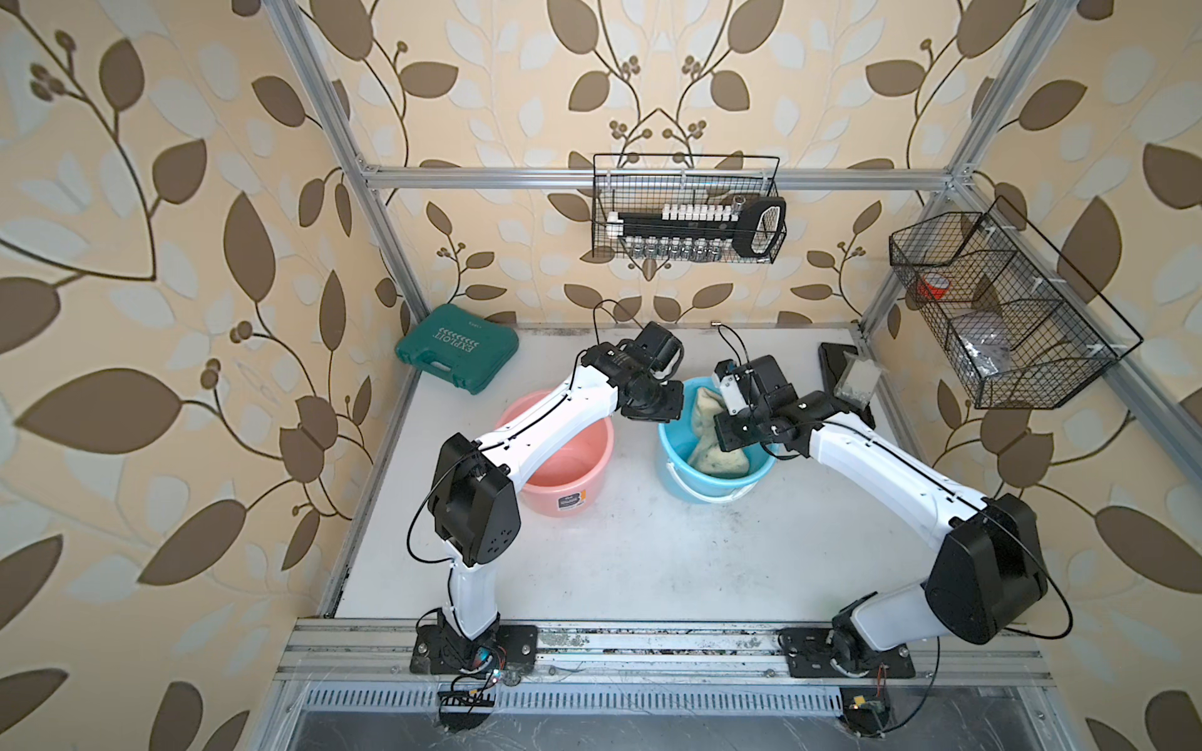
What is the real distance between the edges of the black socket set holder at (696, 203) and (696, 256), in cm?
10.1
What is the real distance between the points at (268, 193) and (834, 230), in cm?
108.6
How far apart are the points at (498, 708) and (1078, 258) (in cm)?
110.6
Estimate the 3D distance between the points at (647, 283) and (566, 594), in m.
0.727
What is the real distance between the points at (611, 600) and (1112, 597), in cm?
73.8
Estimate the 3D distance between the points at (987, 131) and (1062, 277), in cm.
31.8
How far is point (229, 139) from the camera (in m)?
0.652
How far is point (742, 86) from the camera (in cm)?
82.5
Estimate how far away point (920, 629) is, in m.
0.537
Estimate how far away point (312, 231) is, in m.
0.815
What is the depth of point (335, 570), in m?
0.882
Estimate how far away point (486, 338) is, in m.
1.155
